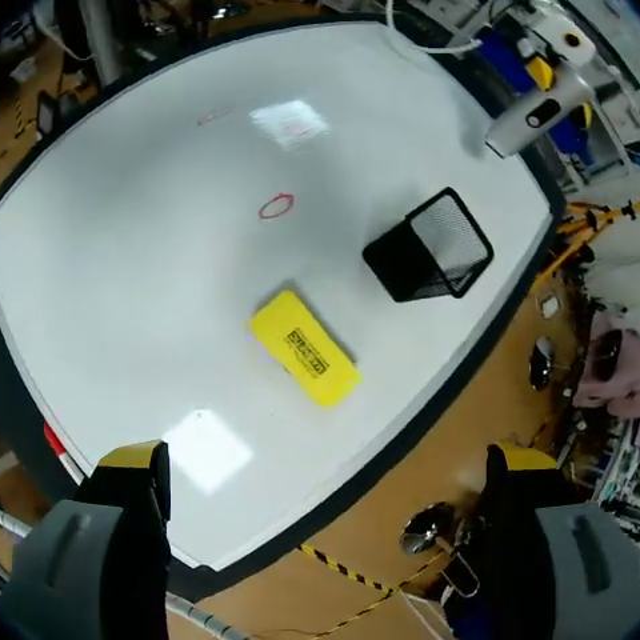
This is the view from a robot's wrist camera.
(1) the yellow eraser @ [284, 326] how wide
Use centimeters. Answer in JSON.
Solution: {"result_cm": 4.7}
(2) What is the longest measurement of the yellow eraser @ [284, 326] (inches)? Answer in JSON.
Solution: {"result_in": 4.2}
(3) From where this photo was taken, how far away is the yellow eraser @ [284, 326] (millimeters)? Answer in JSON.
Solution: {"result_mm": 242}
